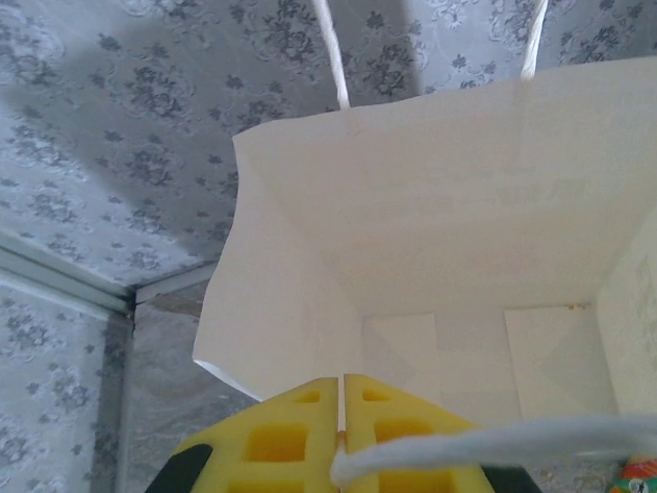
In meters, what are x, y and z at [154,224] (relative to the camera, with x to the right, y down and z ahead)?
(-0.192, -0.024, 0.452)

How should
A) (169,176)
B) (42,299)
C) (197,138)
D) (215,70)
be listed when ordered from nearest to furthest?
(215,70) < (197,138) < (169,176) < (42,299)

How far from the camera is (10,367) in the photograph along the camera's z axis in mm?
416

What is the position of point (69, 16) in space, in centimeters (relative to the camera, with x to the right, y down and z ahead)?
(-16.5, -14.6, 25.8)

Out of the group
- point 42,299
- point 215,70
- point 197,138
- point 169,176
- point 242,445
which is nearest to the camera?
point 242,445

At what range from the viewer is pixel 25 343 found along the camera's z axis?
437 millimetres

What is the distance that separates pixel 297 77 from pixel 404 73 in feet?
0.292

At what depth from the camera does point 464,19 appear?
0.303 meters

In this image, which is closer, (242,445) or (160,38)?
(242,445)

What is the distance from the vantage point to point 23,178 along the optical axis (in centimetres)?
36.5

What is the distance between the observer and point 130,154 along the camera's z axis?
36.2cm

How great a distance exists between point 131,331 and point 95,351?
0.059 meters

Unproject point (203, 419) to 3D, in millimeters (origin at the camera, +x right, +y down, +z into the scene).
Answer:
(-132, 183, 431)

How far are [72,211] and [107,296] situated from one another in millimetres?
164

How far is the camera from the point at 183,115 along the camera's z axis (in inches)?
13.20

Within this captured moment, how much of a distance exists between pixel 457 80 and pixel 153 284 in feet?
1.456

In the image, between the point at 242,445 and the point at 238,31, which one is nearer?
the point at 242,445

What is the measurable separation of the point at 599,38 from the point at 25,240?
1.924 feet

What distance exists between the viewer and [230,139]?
14.38 inches

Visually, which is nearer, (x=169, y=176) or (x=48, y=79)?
(x=48, y=79)

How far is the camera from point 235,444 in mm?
64

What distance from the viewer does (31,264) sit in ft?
1.472

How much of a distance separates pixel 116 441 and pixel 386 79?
52.2 cm
